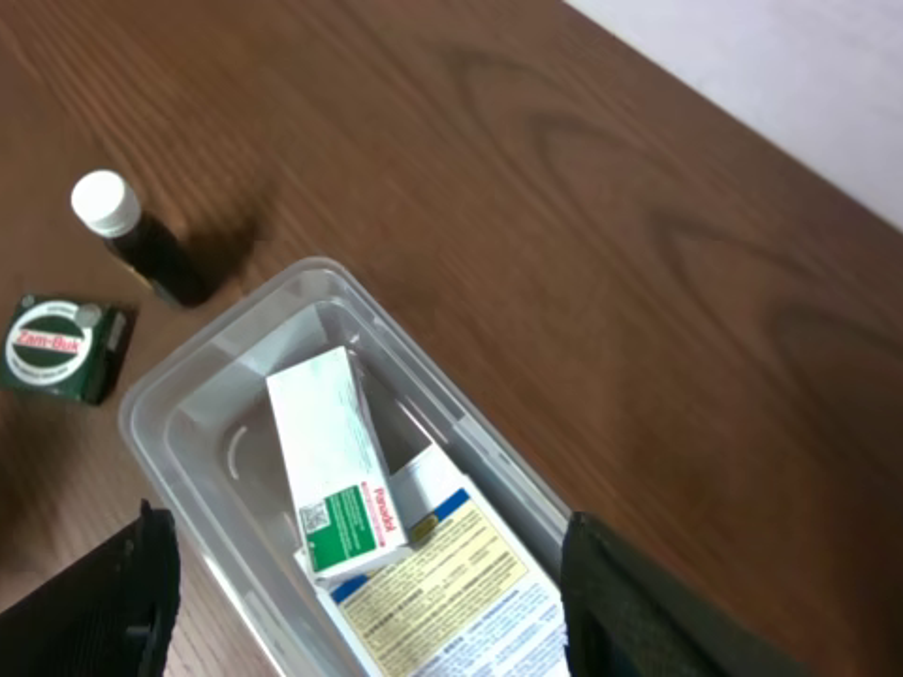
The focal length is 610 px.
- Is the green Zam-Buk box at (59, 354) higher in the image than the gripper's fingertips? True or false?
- true
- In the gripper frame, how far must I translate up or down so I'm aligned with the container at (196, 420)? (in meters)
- down by 0.115 m
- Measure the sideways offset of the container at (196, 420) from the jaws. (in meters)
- left by 0.099 m
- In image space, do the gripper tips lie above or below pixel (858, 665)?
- above
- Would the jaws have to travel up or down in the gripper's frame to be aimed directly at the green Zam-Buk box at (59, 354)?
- down
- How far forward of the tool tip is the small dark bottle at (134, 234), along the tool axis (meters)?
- 0.249 m
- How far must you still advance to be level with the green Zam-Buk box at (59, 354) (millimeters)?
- 267 mm
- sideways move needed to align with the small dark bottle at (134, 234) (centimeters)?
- left by 12.8 cm
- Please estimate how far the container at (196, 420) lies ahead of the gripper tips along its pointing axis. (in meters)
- 0.221 m
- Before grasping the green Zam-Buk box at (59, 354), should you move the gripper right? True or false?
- false
